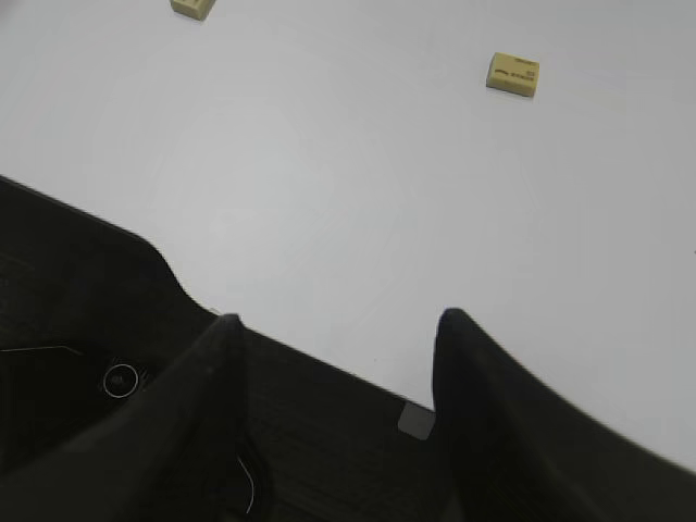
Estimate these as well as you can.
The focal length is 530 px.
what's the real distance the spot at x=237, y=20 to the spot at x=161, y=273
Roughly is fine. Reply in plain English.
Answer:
They're about 29 inches apart.
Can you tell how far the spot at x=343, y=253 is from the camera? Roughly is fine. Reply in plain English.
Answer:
13 inches.
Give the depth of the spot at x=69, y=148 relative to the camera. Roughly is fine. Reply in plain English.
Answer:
I'd say 13 inches.
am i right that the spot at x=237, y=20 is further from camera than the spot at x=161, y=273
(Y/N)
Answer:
N.
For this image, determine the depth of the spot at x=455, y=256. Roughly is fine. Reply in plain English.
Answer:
Roughly 13 inches.
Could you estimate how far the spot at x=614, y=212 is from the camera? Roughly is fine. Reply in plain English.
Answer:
Around 14 inches.
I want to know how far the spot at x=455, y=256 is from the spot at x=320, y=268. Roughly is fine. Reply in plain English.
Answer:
3 inches or so.
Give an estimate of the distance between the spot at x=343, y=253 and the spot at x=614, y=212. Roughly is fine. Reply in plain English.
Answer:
Around 7 inches.
